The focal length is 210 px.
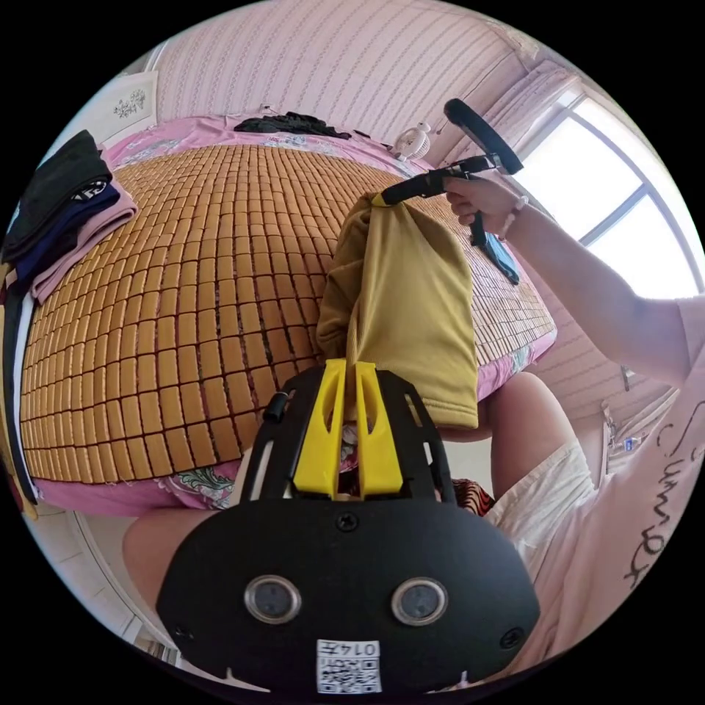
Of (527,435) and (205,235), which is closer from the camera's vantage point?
(205,235)

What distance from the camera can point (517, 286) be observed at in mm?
827

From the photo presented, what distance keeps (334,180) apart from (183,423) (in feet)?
2.388

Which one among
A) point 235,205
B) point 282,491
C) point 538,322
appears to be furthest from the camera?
point 538,322

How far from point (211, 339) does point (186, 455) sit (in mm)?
140

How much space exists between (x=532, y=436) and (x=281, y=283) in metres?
0.594

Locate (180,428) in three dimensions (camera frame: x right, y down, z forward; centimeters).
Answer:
(-19.2, 7.5, 17.2)

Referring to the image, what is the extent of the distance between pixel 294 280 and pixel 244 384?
0.173 m

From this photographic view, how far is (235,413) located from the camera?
0.204 metres

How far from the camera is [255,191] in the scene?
0.348 metres

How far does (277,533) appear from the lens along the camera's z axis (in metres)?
0.042

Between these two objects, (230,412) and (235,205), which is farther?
(235,205)

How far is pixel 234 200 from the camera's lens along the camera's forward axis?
0.317 m

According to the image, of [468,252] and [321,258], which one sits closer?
[321,258]

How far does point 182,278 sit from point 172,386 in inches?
6.24

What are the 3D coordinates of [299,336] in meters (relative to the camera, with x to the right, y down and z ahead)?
(-0.072, -0.031, 0.268)

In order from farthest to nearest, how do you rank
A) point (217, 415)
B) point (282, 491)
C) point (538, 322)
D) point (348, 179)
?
point (538, 322), point (348, 179), point (217, 415), point (282, 491)

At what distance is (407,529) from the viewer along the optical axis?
0.144 ft

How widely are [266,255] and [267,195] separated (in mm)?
218

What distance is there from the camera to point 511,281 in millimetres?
785

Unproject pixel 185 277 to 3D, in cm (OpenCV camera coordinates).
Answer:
(-24.5, -11.9, 22.7)

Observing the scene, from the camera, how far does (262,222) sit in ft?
1.053

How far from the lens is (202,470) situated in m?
0.171
